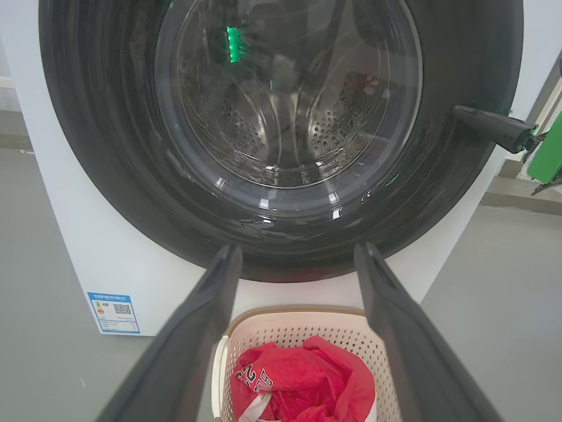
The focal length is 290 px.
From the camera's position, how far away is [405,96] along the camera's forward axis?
0.331m

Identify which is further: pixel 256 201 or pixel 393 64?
pixel 256 201

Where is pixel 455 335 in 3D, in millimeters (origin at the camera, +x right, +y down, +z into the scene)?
(434, 308, 654)

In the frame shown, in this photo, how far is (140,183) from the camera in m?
0.350

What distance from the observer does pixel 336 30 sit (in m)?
0.313

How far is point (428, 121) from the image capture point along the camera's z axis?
1.063 ft

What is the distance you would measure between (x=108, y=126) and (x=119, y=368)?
438 mm

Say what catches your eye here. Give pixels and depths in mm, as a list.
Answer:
- washing machine door [282,117]: 384 mm
- white washing machine [98,252]: 436 mm
- steel drum [241,132]: 397 mm

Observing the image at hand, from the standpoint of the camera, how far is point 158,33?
11.86 inches

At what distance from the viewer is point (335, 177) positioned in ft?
1.355

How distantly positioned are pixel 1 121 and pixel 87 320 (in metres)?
1.115

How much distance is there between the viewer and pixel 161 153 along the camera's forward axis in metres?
0.355

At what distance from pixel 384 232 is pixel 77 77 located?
15.20 inches

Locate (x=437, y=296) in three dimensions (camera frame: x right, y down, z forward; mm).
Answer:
(446, 242, 762)

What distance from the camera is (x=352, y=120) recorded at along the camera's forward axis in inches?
14.62

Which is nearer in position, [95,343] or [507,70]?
[507,70]

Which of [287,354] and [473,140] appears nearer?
[473,140]

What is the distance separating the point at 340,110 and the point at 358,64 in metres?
0.057
